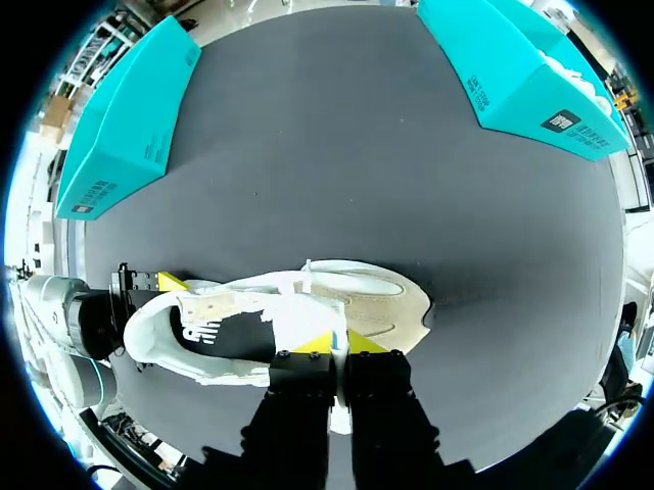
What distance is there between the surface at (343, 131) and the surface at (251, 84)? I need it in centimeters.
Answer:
16.1 cm
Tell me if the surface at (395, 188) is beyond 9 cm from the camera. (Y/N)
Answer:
Y
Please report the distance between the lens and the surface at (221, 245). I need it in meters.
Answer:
0.215 m
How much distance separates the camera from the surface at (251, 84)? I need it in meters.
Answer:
0.209 m
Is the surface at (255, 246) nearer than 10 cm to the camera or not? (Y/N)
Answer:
N
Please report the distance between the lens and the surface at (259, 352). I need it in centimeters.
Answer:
18.9 cm
